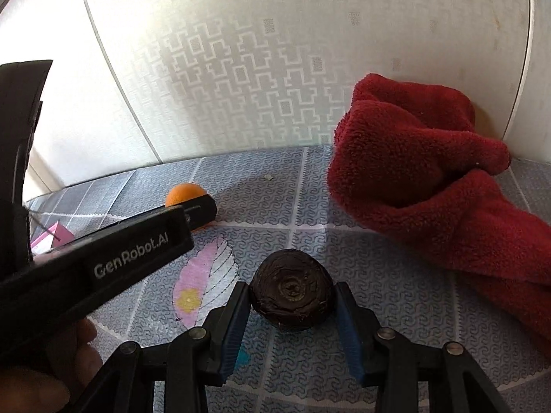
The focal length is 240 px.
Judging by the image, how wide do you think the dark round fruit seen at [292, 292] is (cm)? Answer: 4.2
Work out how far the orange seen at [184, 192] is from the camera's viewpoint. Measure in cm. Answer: 15.3
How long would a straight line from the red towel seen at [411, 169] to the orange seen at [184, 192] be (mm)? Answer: 141
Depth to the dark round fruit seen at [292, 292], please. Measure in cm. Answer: 10.8
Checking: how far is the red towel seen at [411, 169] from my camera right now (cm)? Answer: 9.8
